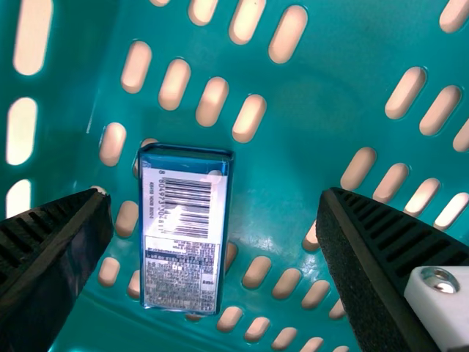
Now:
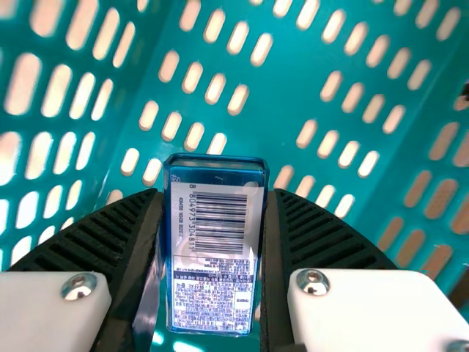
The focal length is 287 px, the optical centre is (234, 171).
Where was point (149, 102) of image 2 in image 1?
[136, 43]
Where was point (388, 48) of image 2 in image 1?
out of view
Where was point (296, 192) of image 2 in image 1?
[376, 190]
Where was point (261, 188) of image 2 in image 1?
moved
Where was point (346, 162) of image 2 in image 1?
[467, 142]
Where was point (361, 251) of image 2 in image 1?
on the gripper
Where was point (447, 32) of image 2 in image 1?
out of view
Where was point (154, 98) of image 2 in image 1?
[144, 36]
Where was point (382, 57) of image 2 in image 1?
out of view
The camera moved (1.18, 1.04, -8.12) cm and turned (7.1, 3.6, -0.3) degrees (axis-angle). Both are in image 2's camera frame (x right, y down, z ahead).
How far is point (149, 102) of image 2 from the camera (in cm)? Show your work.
Same point in image 1: (136, 43)
Lens distortion: small
With the camera's turn undone = (136, 43) rotated by (-7.1, -3.6, 0.3) degrees = (121, 81)
Shift in x = 121 - 149 = -28 px
Pixels from centre = 121 - 234 = -113 px
Depth = (focal length * move right - pixels from centre * move ahead) / shift = (287 * 1.18 - (-113) * (-8.12)) / (-28) = (338.66 - 917.56) / (-28) = -578.9 / (-28) = 20.7 cm
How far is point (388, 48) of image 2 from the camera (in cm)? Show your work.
Same point in image 1: out of view, so can't triangulate
Depth ~ 20.0 cm
